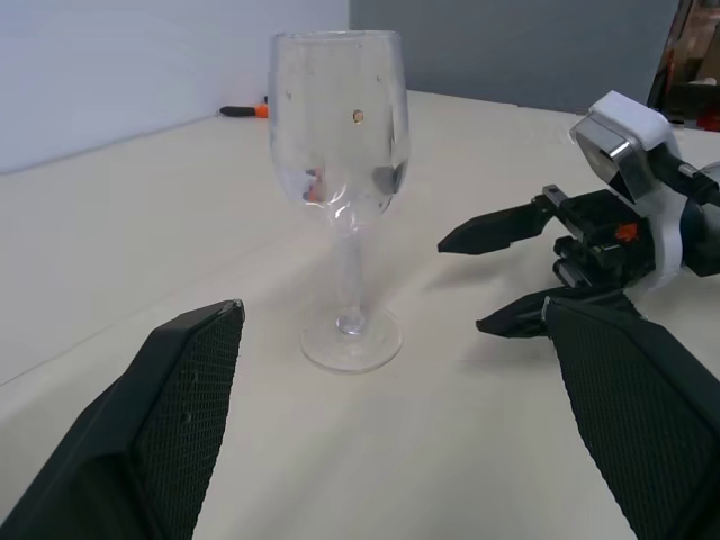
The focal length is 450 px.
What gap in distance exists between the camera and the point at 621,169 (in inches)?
8.83

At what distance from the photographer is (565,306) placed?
0.311ft

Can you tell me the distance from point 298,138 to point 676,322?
10.37 inches

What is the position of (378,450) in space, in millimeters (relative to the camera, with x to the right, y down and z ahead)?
(9, 91, 224)

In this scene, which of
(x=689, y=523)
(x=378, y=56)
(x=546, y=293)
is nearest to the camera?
(x=689, y=523)

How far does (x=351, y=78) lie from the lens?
187 millimetres

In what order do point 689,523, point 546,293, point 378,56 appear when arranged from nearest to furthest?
point 689,523 < point 378,56 < point 546,293

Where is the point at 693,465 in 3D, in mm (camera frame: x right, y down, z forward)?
(46, 27, 60)

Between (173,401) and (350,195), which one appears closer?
(173,401)

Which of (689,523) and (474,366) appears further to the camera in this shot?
(474,366)

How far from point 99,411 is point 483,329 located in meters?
0.232

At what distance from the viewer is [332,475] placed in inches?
8.41

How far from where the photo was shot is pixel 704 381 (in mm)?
63

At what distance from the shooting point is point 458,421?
0.236m

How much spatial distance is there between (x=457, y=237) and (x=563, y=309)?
0.749ft

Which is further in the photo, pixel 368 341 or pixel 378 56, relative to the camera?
pixel 368 341

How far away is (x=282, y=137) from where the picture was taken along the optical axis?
0.679 feet

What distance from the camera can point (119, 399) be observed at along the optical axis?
0.204ft

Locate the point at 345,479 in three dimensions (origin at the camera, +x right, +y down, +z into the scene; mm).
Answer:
(-7, 100, 211)

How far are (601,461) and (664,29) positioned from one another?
89.3 cm

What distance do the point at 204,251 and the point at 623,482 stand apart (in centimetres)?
36.3

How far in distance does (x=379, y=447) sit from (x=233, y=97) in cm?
72.4

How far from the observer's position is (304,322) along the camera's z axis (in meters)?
0.305
